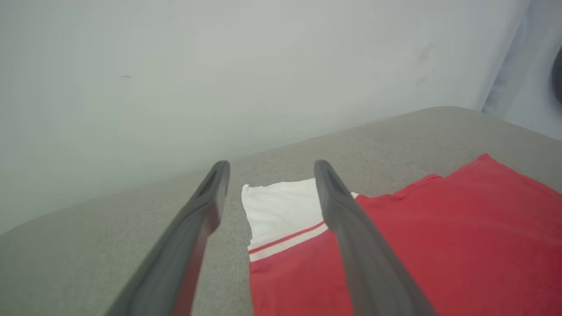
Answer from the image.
From this vantage point, how far off is the surface at (121,230)?
Answer:
11.5 in.
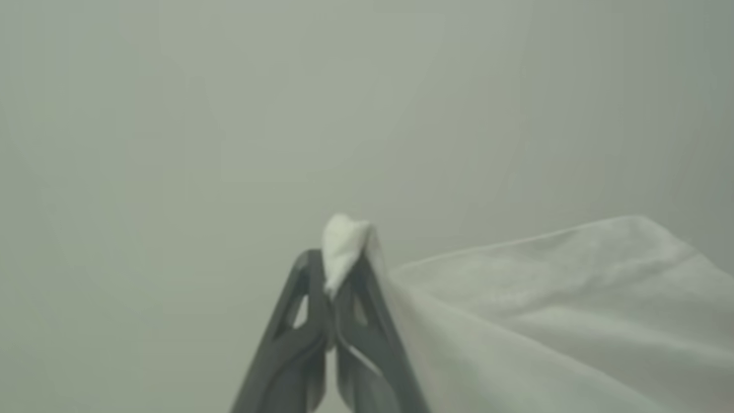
From this vantage point, how far off is the surface at (165,19)?
Answer:
17.4 in.
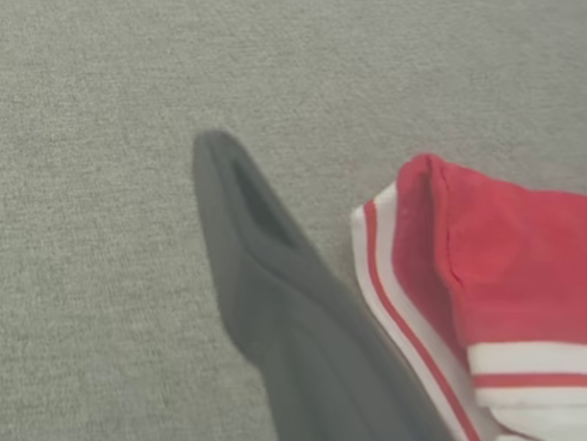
From this vantage point, how far off is the surface at (42,224)?
Answer:
9.1 in.
